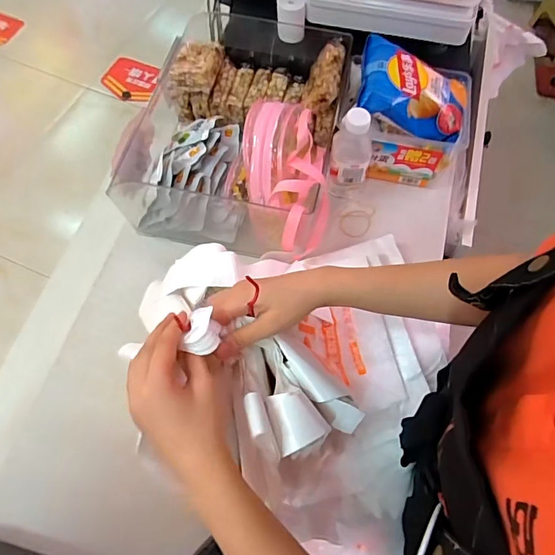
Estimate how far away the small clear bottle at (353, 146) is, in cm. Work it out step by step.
Endpoints: (354, 106), (349, 198)
Actual size ≈ 13.4 cm
Size in the image = √((354 - 349)² + (198 - 106)²) = 92 px
Focal length ≈ 440 px
Depth = focal length × actual size / size in the image = 440 × 13.4 / 92 = 64.1 cm
